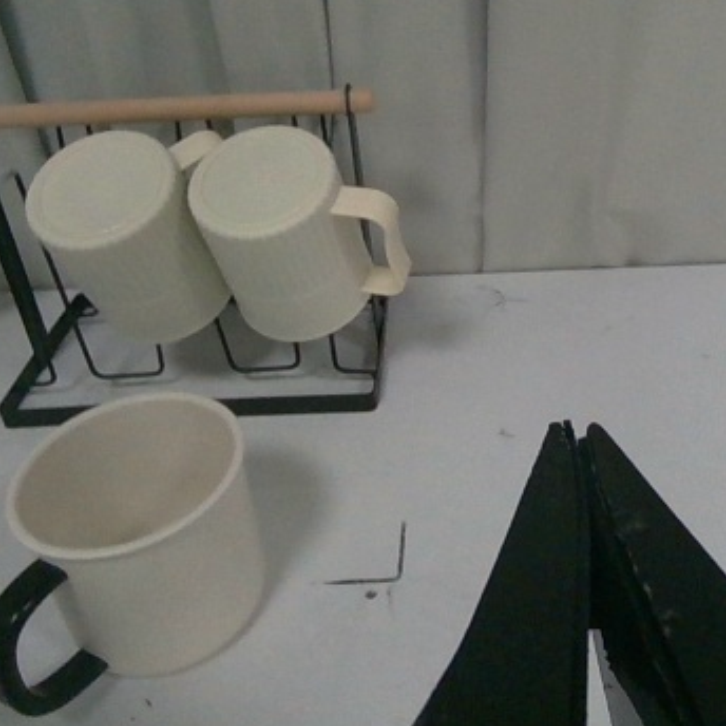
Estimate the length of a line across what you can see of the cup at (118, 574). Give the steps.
Actual size: about 11.0 cm
Edge pixels: (70, 421), (150, 675)
Apparent size = sqrt((150 - 70)^2 + (675 - 421)^2) = 266 px
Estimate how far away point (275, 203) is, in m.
0.395
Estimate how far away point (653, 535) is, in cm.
7.9
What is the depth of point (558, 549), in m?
0.076
